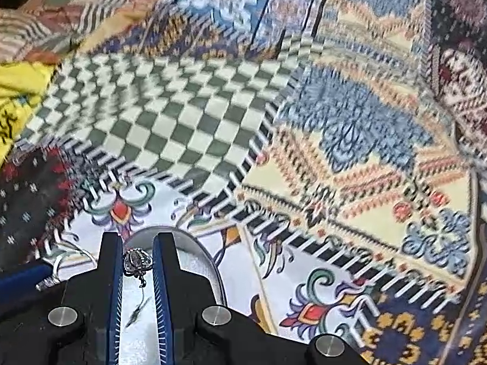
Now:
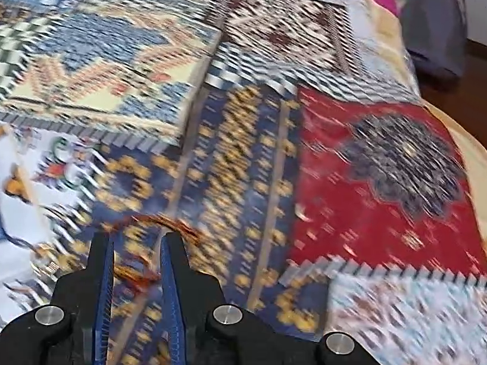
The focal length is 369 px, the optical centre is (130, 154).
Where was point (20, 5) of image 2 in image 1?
[208, 24]
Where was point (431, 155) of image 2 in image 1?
out of view
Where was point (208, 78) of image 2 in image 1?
[481, 208]
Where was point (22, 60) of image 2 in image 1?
[263, 128]
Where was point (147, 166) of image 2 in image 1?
[422, 327]
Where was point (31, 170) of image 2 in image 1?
[279, 308]
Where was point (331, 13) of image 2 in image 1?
out of view
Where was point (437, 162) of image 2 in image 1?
out of view
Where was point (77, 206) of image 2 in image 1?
out of view
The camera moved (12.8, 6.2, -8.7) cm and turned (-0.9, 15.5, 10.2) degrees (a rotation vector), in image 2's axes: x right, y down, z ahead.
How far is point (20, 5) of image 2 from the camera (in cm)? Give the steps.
In image 1: (208, 24)
Lens distortion: too large to triangulate
Depth by eye ~ 55.7 cm
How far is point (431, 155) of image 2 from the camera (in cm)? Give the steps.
In image 1: out of view, so can't triangulate
Depth by eye ~ 21.4 cm
